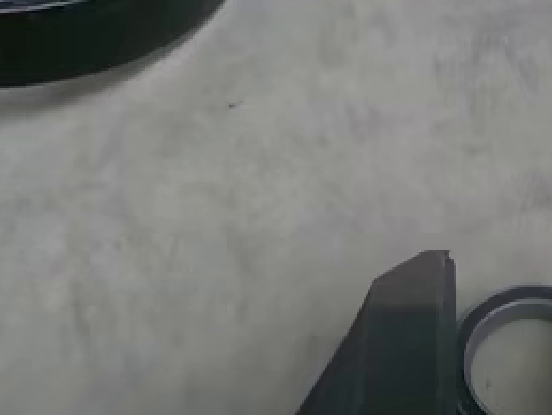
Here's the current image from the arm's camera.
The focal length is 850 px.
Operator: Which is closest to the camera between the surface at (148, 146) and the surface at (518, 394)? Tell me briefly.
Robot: Pretty sure it's the surface at (518, 394).
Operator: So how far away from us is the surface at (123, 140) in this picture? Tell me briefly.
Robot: Around 5.0 in.
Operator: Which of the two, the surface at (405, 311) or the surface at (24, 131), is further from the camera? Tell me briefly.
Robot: The surface at (24, 131).
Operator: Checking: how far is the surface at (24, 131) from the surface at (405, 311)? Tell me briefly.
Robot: It's about 2.9 in.
